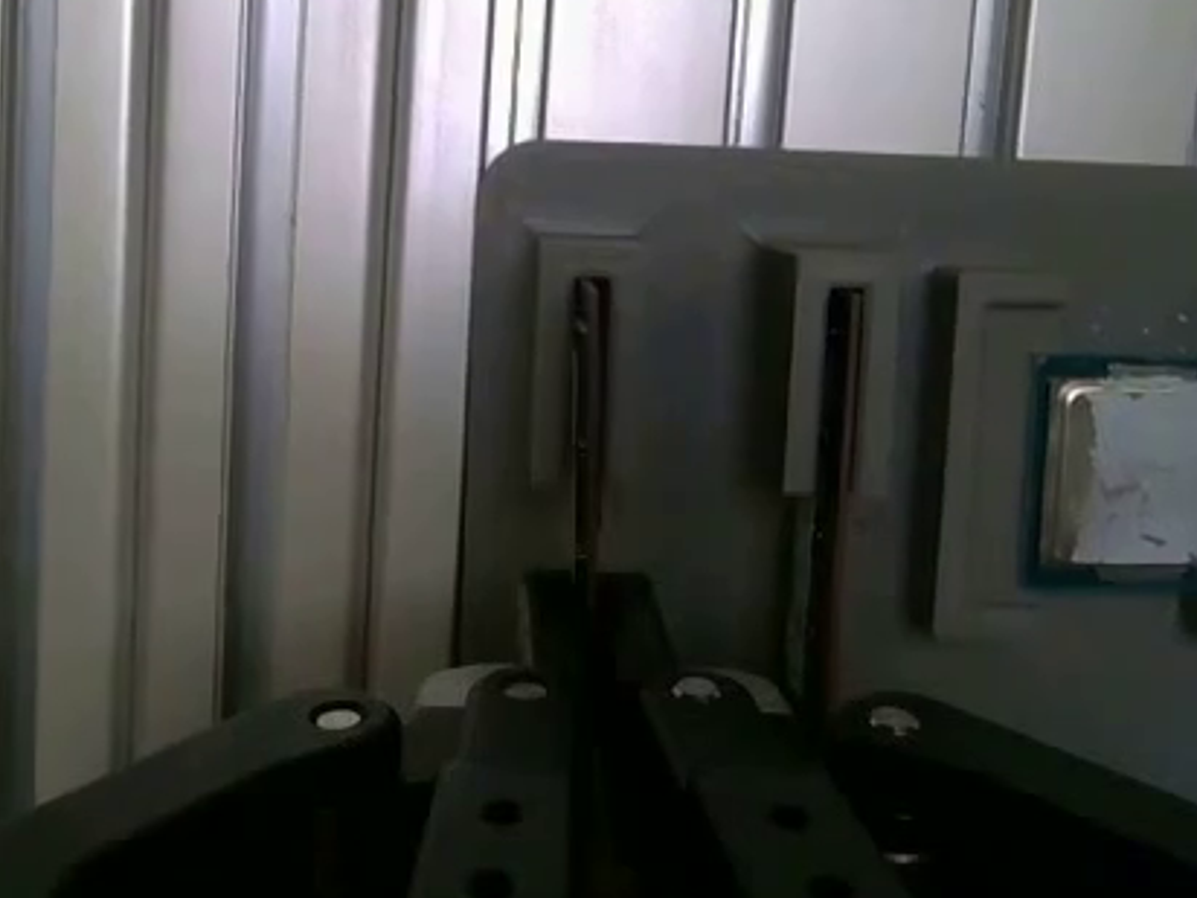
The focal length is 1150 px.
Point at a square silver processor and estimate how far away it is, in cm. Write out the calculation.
Location: (1149, 454)
Edge pixels: (1139, 579), (1155, 371)
Size in the image = √((1155 − 1139)² + (579 − 371)²) = 209 px
True size ≈ 3.3 cm
Distance = focal length × true size / size in the image = 1150 × 3.3 / 209 = 18.2 cm
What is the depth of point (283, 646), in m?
0.194
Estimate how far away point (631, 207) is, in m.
0.178
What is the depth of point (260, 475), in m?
0.191
